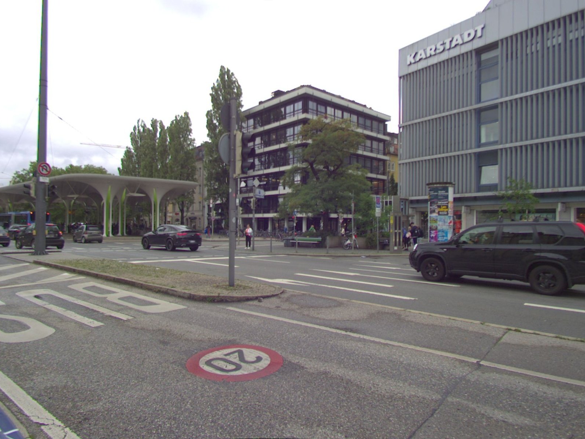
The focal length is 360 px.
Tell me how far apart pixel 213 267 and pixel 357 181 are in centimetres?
1979

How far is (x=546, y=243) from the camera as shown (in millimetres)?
8762

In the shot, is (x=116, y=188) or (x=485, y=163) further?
(x=116, y=188)

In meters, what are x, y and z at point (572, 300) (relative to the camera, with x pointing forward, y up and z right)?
(7.97, -1.63, 5.82)

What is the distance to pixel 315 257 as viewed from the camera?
61.7 ft

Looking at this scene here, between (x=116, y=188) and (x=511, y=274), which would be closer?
(x=511, y=274)

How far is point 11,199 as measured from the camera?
6236cm

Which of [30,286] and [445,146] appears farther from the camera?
[445,146]

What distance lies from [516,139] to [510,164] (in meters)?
2.12

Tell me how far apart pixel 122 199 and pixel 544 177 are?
46.6 meters

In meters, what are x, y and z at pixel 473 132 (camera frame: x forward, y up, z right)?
(34.91, 7.79, 16.75)

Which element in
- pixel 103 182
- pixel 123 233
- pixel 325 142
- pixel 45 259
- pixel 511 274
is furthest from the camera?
pixel 123 233

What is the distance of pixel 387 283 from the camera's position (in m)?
9.84

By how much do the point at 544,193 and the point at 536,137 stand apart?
461cm

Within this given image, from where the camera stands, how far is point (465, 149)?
3529 cm

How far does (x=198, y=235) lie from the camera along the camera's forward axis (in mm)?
21120

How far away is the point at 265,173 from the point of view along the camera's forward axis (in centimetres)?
6028

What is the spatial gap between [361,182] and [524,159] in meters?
14.3

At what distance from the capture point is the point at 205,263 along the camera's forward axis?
14477 mm

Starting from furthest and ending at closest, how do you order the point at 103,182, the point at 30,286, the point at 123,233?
the point at 123,233
the point at 103,182
the point at 30,286

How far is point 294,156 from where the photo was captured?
88.0 feet

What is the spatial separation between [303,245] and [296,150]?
681 centimetres

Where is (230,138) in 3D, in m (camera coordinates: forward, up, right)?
(7.32, 1.60, -1.25)
